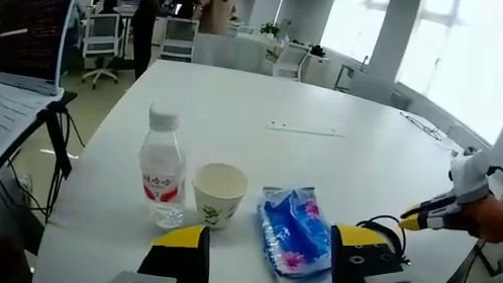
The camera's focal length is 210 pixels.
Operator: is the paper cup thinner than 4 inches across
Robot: yes
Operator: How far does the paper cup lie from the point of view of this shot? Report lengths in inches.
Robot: 11
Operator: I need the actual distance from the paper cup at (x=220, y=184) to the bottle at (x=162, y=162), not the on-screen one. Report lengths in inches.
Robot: 4
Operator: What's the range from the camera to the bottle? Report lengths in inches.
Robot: 8
